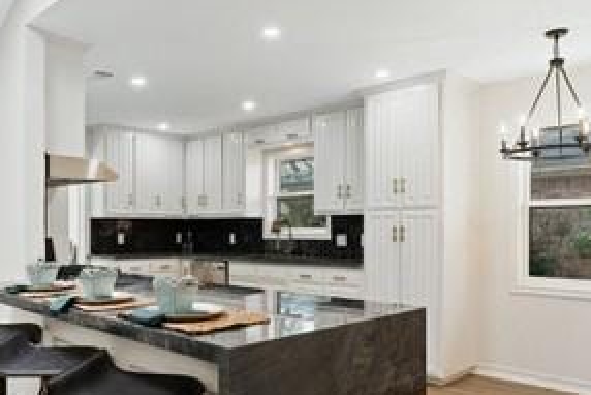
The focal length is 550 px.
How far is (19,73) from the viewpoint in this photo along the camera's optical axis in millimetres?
3230

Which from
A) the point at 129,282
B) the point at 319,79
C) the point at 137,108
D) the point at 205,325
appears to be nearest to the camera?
the point at 205,325

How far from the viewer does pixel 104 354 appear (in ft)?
6.32

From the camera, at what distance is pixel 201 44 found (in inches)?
140

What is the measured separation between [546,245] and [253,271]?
2.70 metres

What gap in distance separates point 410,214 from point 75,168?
265 centimetres

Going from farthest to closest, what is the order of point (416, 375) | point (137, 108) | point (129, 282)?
point (137, 108)
point (129, 282)
point (416, 375)

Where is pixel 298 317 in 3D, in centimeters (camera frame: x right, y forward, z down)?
(0, 200, 45)

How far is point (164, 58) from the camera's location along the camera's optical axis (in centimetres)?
385

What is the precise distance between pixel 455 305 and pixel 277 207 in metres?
2.43

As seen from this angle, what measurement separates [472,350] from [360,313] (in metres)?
3.06

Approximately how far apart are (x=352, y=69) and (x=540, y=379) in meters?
2.89

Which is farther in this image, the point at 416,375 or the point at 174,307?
the point at 416,375

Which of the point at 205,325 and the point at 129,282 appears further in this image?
the point at 129,282

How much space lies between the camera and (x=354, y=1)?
9.80ft

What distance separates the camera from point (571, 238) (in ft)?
14.9

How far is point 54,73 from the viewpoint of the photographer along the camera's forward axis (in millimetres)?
3440

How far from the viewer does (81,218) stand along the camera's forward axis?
5806 mm

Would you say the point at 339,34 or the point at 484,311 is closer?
the point at 339,34

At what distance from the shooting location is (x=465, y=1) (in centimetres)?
307

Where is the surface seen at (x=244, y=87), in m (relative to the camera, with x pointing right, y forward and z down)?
(-0.45, 4.65, -0.91)

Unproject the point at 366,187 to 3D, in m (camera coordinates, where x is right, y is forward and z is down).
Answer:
(0.60, 4.87, -0.08)

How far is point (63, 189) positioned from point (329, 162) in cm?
262
